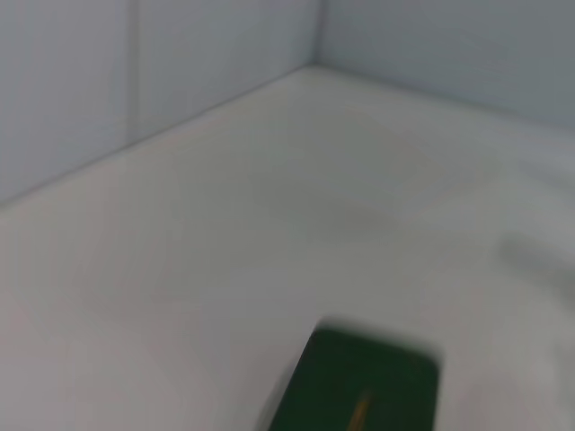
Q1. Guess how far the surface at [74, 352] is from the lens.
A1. approximately 0.283 metres

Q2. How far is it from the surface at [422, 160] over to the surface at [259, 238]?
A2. approximately 0.225 metres

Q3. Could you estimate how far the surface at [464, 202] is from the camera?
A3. approximately 0.473 metres

